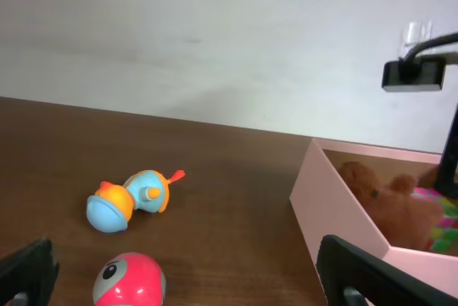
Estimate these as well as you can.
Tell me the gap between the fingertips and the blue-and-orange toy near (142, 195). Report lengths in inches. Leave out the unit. 9
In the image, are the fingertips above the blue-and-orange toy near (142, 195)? no
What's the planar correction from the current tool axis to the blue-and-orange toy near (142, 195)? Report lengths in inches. 2 left and 5 down
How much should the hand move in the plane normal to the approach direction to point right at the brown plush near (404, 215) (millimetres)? 241 right and 124 down
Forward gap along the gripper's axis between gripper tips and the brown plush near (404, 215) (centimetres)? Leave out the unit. 17
